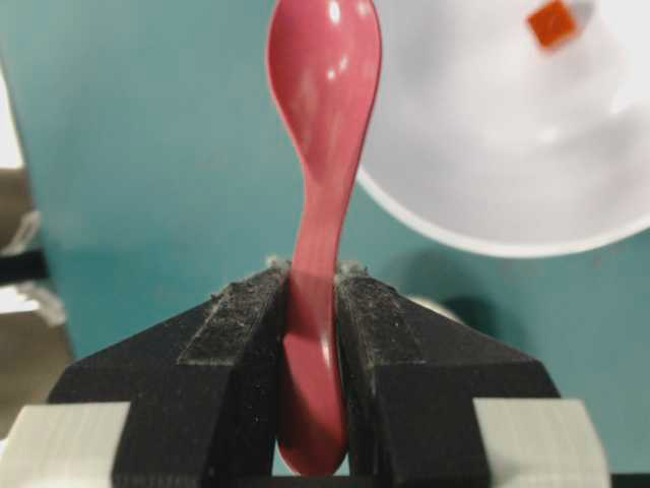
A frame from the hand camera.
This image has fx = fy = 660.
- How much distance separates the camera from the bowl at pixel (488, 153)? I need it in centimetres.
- 26.2 cm
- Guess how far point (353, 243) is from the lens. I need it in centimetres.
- 32.7 cm
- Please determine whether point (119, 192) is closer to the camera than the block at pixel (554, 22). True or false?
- False
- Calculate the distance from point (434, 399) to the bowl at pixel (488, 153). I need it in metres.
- 0.198 m
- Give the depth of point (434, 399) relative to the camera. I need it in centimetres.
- 8.0 cm
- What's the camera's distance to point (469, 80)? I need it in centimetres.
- 27.0 cm
